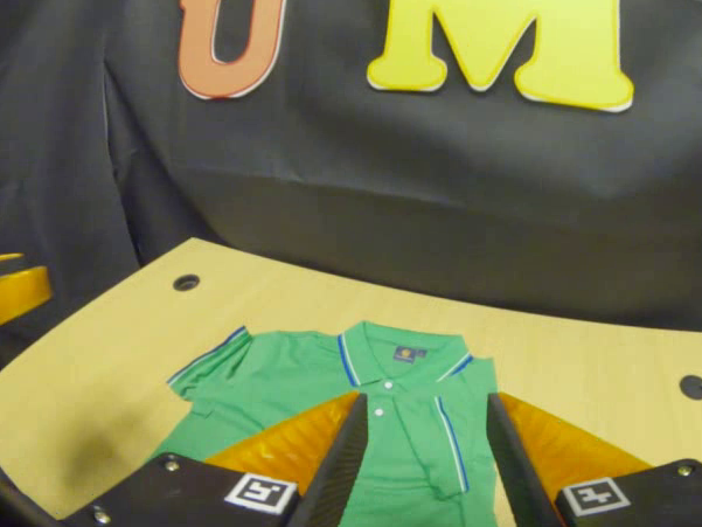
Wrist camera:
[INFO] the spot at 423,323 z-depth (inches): 21.0
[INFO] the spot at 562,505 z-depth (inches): 2.4
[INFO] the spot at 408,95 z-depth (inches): 17.8
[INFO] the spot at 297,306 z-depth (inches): 23.2
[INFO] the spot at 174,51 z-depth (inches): 22.9
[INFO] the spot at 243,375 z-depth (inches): 17.8
